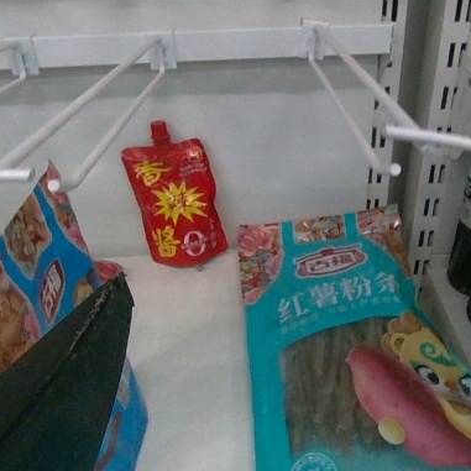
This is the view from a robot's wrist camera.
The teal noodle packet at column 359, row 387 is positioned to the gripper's right.
